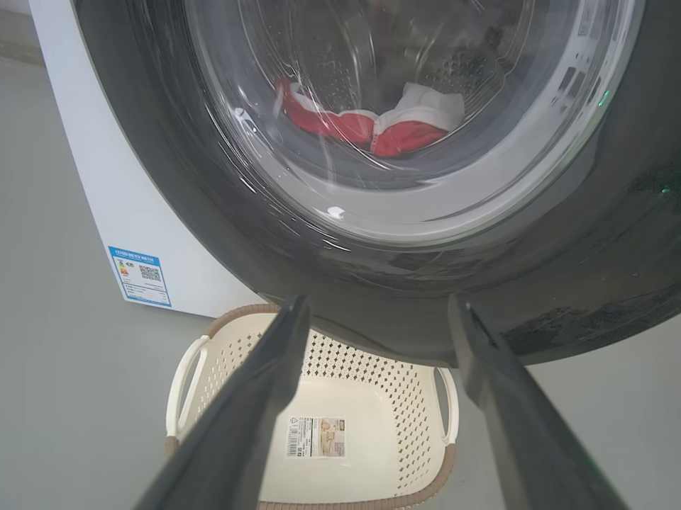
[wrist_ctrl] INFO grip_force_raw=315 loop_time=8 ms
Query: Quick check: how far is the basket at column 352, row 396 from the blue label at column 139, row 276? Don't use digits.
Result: Three hundred sixty-seven millimetres.
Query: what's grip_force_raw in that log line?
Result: 315
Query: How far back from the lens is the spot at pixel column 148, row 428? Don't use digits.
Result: Four hundred eighty millimetres.
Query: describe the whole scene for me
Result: A front-loading washing machine with a big round door fills the top of the view, and some red and white fabric is visible through the glass. A cream basket with a brown rim sits on the grey floor below it. Two dark gripper fingers reach in from the bottom edge.
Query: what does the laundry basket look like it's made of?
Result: Plastic, by the look of it
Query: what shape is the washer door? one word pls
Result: Round
